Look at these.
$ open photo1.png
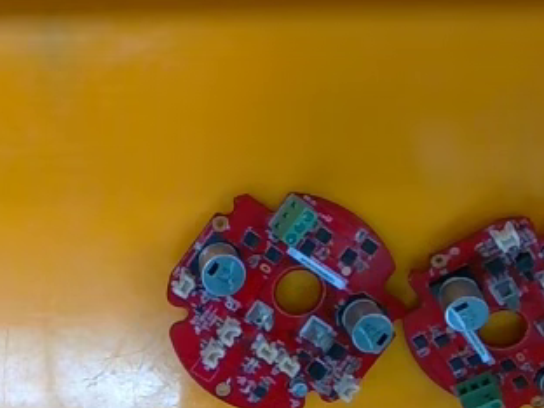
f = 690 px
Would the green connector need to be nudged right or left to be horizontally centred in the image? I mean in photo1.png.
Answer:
left
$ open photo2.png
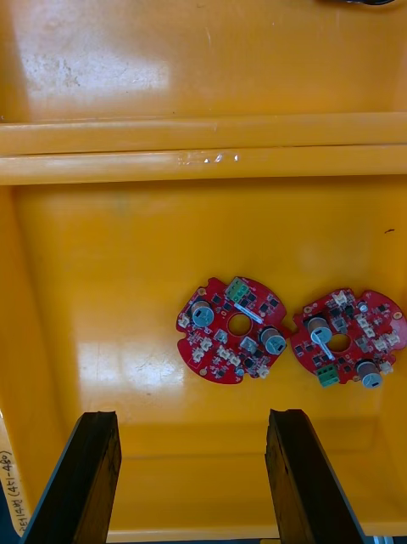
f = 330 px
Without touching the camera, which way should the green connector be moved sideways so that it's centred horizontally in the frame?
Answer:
left
